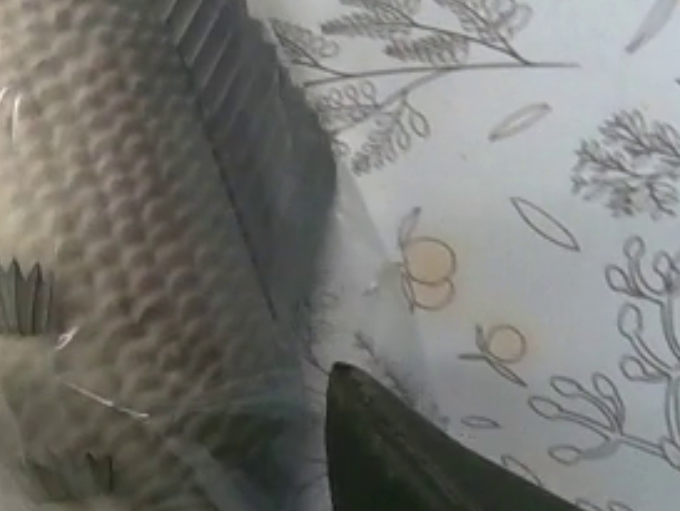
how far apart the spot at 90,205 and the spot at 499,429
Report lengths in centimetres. around 9.0 cm
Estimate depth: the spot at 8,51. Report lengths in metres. around 0.140 m
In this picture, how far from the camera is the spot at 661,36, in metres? around 0.172 m
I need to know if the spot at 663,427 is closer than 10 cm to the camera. no
